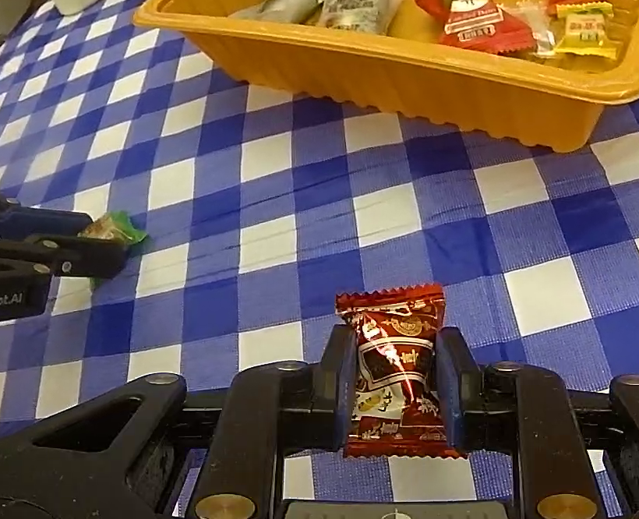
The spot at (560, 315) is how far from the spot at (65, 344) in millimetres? My estimate is 228 millimetres.
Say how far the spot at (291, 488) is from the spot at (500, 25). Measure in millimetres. I get 236 millimetres.
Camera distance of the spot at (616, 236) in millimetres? Depth: 211 millimetres.
